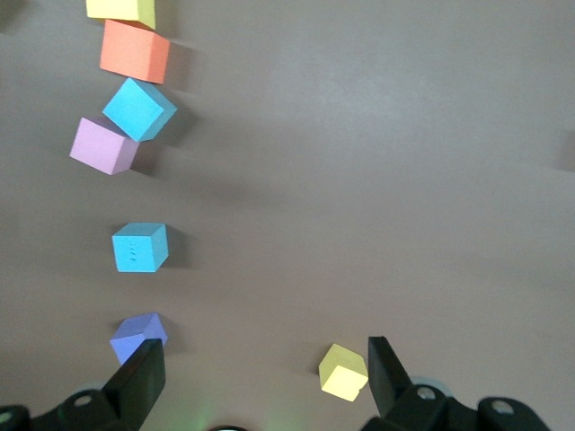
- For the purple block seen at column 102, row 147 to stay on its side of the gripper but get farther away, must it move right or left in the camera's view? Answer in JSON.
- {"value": "left"}
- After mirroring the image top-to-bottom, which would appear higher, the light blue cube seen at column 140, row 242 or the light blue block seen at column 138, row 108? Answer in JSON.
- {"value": "the light blue cube"}
